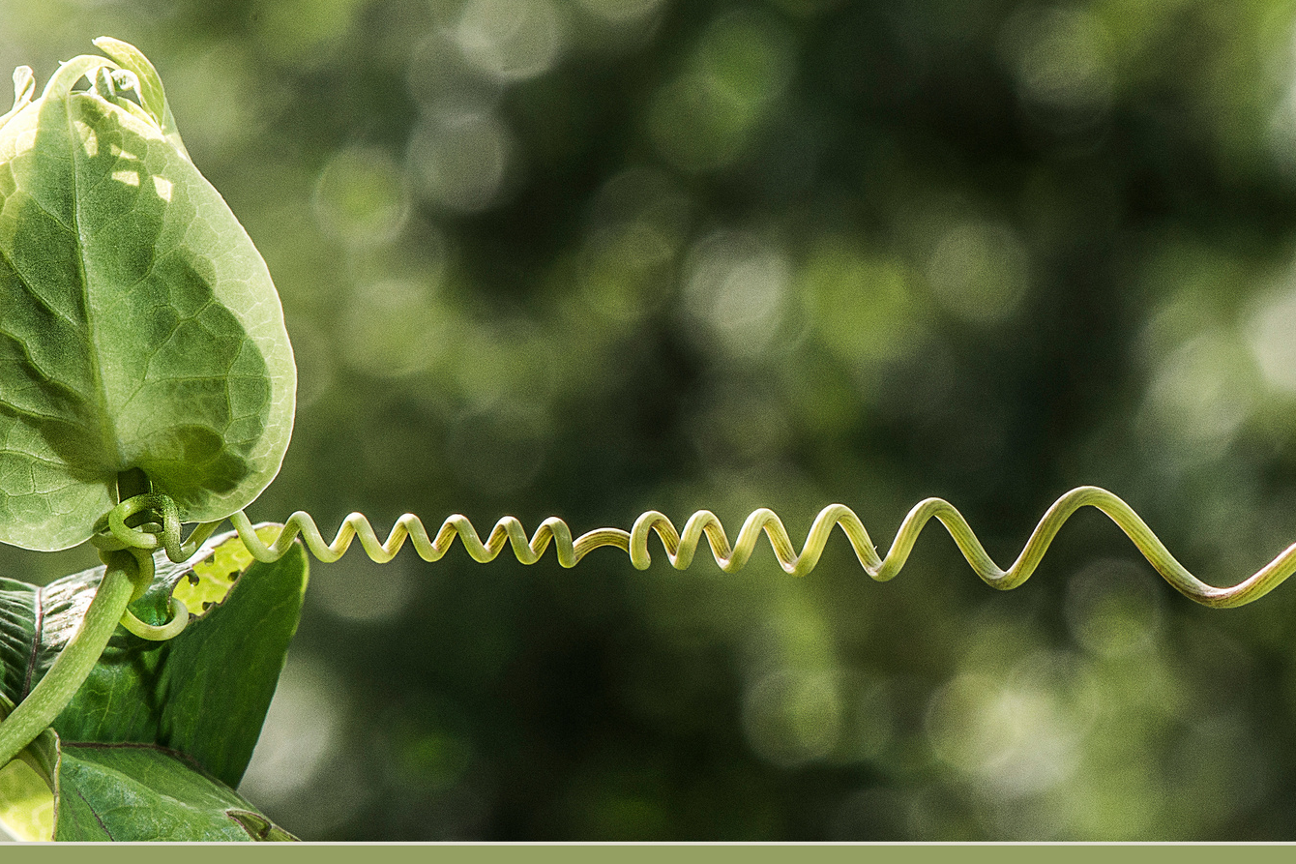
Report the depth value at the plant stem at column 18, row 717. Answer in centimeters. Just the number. 11.6
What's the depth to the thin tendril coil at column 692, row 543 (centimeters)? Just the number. 14.5
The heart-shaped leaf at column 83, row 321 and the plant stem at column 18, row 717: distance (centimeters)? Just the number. 3.3
